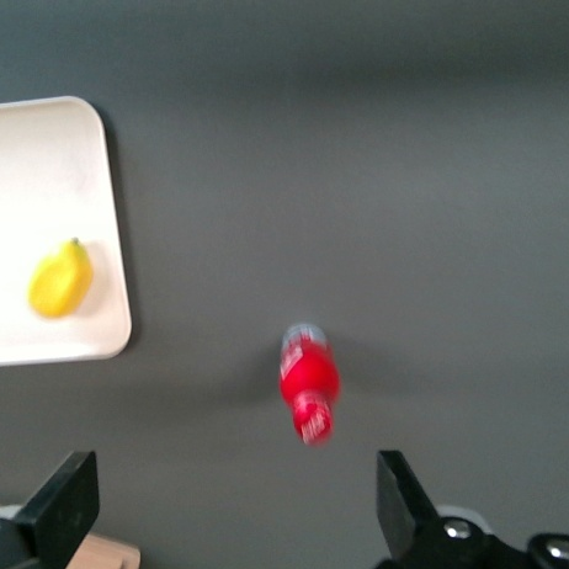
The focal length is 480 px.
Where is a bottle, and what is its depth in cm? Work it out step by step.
Pixel: (308, 383)
Opposite edges: (278, 384), (340, 384)
Size in the image = 340 - 278 = 62 px
Actual size ≈ 5.3 cm
Distance from the camera = focal length · actual size / size in the image = 480 · 5.3 / 62 = 41.0 cm
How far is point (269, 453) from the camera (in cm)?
51.0
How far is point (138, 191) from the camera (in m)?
0.471
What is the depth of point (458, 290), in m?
0.475
